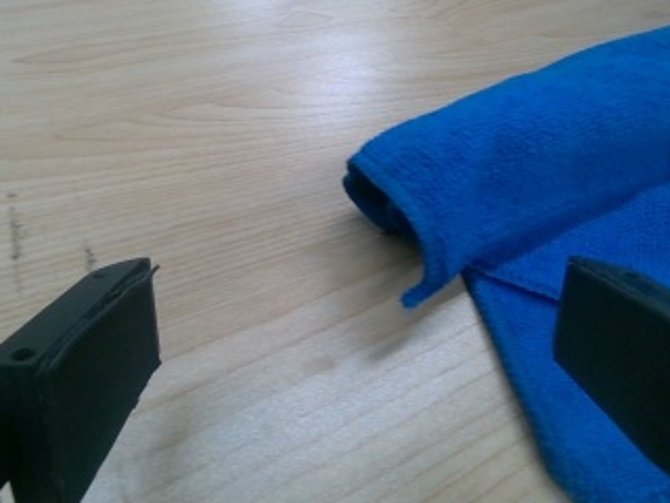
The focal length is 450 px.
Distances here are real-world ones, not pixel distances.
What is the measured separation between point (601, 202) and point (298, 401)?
130 mm

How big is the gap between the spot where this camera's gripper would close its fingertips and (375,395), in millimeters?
39

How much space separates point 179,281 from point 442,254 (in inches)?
3.18

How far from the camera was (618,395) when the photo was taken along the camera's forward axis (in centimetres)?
8.2

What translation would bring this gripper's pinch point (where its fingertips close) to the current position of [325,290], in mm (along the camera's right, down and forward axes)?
(-6, 6, 35)

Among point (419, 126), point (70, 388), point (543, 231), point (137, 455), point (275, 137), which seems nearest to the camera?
point (70, 388)

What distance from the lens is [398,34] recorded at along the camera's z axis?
248mm

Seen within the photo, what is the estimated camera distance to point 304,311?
0.14m

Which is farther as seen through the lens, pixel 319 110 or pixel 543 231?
pixel 319 110

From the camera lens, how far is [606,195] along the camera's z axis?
0.17 m

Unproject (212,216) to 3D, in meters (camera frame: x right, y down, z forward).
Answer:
(-0.043, -0.012, 0.157)

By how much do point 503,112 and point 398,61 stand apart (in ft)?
0.34

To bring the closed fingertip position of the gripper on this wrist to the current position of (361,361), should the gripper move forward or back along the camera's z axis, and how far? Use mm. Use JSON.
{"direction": "forward", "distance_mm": 22}

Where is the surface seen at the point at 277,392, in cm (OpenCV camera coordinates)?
(-1.6, 3.9, 12.6)

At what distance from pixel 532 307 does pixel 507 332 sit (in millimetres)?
14

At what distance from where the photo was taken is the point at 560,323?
9.7 centimetres

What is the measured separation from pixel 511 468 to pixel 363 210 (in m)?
0.09

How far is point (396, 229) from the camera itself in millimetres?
163

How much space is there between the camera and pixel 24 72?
0.608ft

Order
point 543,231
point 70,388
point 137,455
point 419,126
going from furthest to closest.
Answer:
point 543,231 > point 419,126 > point 137,455 > point 70,388

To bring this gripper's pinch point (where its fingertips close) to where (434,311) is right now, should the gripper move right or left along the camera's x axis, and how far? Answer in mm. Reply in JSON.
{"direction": "right", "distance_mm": 29}

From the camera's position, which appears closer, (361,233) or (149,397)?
(149,397)

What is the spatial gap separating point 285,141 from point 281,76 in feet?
0.14

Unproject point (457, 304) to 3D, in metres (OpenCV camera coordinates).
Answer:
(0.040, 0.018, 0.152)

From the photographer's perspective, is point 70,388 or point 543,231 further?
point 543,231

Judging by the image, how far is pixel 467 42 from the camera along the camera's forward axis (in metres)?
0.25

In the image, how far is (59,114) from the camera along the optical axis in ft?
0.57
